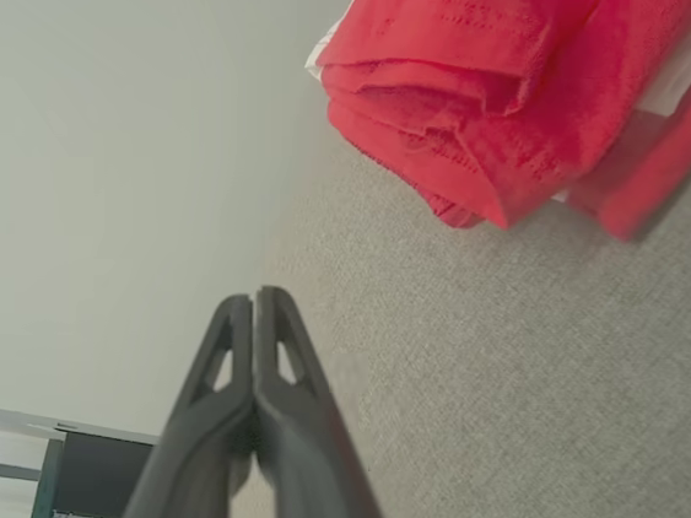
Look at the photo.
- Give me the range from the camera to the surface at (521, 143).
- 17.8 cm
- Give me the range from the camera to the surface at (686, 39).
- 17.1 cm
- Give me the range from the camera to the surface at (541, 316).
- 21.4 cm
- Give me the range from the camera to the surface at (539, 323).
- 21.5 cm
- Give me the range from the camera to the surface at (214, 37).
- 74.1 cm
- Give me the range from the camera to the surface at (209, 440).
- 7.3 cm
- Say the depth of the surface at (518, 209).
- 18.2 cm
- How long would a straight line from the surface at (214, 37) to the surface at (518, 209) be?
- 65.5 cm
